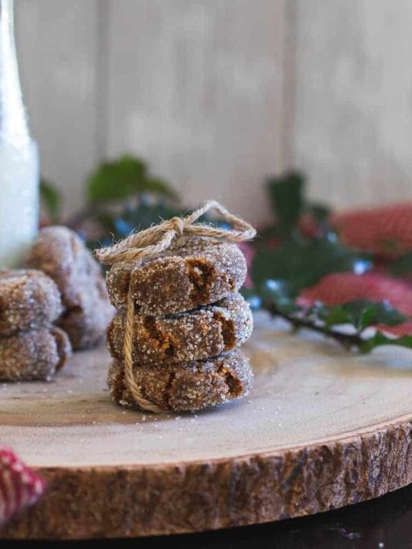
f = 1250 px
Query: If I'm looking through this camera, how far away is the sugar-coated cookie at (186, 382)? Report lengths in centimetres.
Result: 45.0 cm
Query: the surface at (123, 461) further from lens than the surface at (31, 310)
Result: no
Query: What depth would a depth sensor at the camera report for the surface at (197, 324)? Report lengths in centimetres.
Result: 45.0 cm
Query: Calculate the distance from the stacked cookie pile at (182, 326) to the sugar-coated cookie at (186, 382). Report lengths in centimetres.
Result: 2.0 cm
